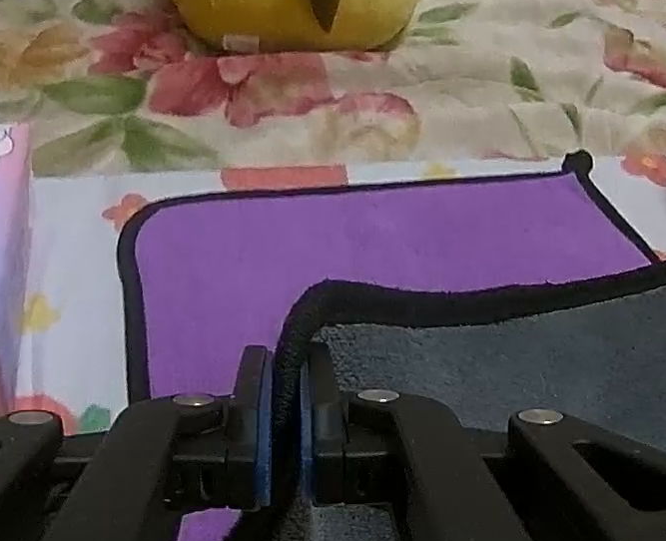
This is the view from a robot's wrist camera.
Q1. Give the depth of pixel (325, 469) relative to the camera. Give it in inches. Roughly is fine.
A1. 4 inches

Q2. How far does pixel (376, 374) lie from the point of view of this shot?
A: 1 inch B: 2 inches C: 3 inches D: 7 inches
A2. D: 7 inches

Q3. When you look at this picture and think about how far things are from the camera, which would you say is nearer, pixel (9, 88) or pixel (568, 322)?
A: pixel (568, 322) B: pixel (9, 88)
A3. A: pixel (568, 322)

